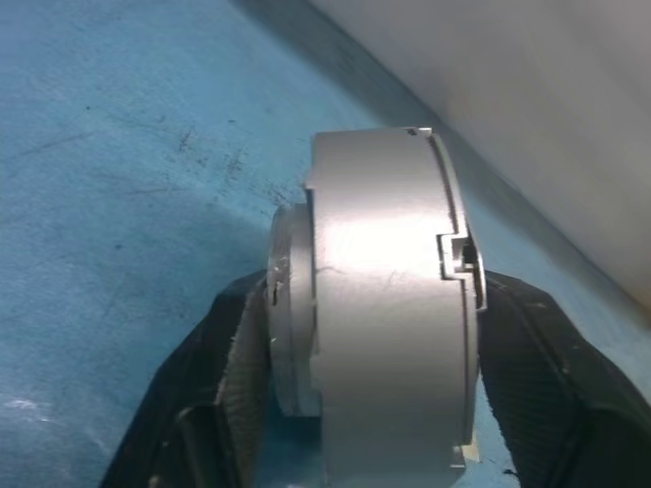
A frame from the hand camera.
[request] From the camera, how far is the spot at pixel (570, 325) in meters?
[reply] The depth is 0.073 meters.
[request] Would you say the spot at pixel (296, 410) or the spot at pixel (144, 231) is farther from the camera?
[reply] The spot at pixel (144, 231).
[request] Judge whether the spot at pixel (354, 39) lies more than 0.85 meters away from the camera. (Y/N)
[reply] N
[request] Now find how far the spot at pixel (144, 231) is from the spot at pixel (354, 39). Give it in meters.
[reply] They're about 0.421 meters apart.
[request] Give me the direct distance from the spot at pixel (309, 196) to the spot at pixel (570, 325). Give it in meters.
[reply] Estimated: 0.056 meters.
